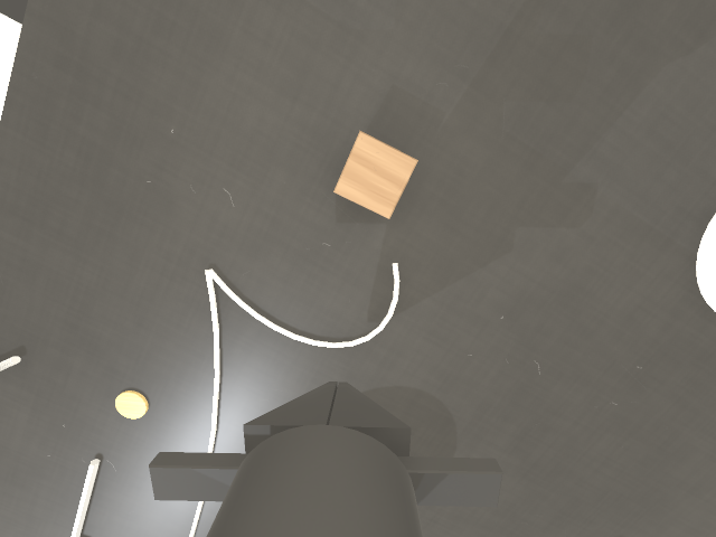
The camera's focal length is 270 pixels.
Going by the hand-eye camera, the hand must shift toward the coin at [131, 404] down.
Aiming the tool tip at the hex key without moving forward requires seven inches left and four inches down.
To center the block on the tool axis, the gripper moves one inch right and four inches up.
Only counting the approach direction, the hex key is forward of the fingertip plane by one inch.
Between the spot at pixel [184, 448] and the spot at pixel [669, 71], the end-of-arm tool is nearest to the spot at pixel [184, 448].
